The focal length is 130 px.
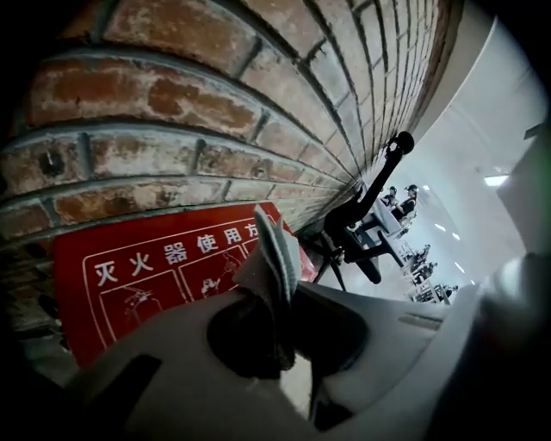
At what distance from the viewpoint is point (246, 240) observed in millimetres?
191

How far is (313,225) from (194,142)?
60.62 inches

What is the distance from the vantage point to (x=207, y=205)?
0.674 feet

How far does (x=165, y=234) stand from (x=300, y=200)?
17.30 inches

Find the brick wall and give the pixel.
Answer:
(172, 111)

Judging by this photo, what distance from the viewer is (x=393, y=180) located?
127.36 inches

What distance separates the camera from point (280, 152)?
0.21 m

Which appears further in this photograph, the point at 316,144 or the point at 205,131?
the point at 316,144

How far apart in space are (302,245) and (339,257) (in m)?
0.36

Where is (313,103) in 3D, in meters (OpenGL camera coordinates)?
(0.053, 0.174, -0.155)

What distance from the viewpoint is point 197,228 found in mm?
152

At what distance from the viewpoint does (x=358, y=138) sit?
34.1 cm

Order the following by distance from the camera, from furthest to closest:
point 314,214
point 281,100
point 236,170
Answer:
1. point 314,214
2. point 236,170
3. point 281,100

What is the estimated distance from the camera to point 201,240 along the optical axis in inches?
5.78

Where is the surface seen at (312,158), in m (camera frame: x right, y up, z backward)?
(0.080, 0.144, -0.288)

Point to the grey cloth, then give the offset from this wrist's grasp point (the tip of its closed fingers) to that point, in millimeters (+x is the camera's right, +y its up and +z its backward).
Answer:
(275, 254), offset (-10, 30, 29)

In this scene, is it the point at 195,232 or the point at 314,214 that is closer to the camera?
the point at 195,232

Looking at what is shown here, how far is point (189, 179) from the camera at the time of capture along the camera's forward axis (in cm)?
14.6

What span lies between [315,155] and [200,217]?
278 millimetres
